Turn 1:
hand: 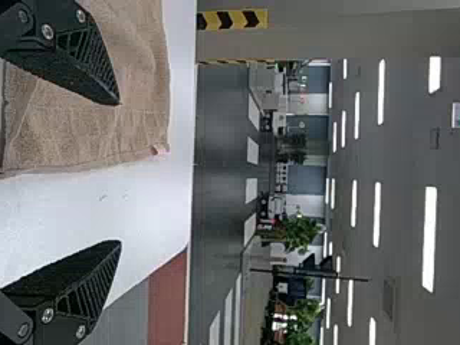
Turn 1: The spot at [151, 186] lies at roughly 0.52 m from the camera.
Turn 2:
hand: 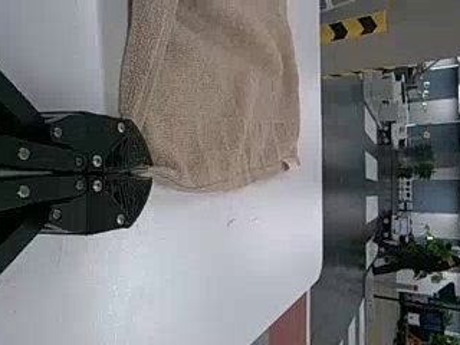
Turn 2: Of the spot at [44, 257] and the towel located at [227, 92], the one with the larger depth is the towel located at [227, 92].
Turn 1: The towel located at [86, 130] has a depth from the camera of 0.33 m.
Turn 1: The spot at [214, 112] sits 4.10 m from the camera.
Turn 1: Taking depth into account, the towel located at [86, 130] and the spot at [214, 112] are 3.84 m apart.
